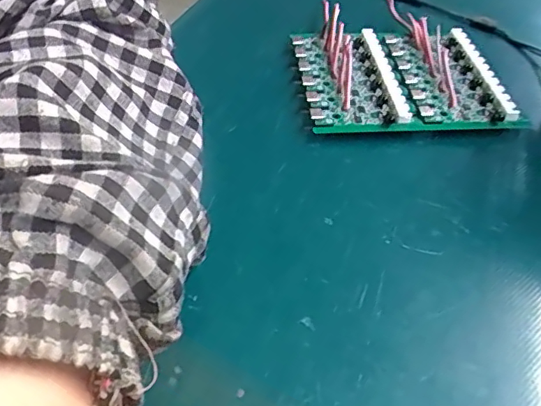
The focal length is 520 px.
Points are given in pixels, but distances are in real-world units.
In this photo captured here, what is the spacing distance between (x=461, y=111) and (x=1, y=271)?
26.1 centimetres

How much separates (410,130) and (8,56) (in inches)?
8.21

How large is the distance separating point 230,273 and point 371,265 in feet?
0.21

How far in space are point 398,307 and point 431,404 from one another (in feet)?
0.14

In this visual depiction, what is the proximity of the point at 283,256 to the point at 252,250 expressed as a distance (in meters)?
0.01

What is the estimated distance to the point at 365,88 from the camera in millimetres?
323

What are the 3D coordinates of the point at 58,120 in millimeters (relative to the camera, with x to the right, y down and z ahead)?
(-72, -28, 177)

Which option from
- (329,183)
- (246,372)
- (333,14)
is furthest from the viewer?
(333,14)

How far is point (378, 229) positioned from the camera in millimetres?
253

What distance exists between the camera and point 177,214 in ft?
0.60

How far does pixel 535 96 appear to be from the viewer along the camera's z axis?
1.121 ft

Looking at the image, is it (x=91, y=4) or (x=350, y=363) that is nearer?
(x=350, y=363)

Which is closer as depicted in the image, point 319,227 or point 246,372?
point 246,372

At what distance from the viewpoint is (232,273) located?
0.23 meters

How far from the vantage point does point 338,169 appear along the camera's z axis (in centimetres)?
28.5

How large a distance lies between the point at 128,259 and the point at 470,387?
13.8 cm

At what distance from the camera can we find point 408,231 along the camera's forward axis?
0.25 m

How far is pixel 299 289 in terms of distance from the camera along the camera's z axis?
0.23m

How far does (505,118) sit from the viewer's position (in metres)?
0.30

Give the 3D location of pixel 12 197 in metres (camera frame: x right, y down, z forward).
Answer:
(-0.069, -0.002, 0.140)

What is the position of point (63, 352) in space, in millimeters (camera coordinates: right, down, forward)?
(-49, 36, 125)

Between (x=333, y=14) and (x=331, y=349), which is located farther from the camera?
(x=333, y=14)

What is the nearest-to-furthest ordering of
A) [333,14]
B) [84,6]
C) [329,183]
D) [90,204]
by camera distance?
1. [90,204]
2. [84,6]
3. [329,183]
4. [333,14]
